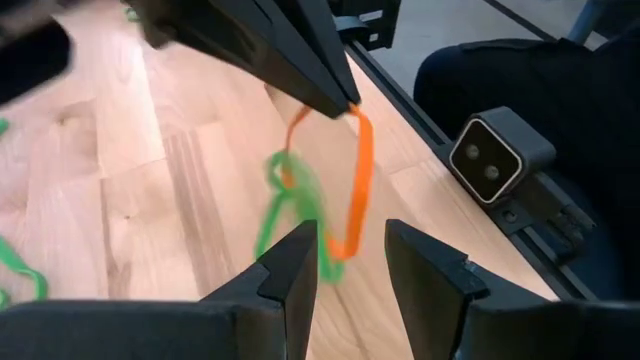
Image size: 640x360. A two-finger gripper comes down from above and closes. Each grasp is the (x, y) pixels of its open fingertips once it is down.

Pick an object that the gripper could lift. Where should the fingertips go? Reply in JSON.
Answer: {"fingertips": [[334, 189], [386, 196]]}

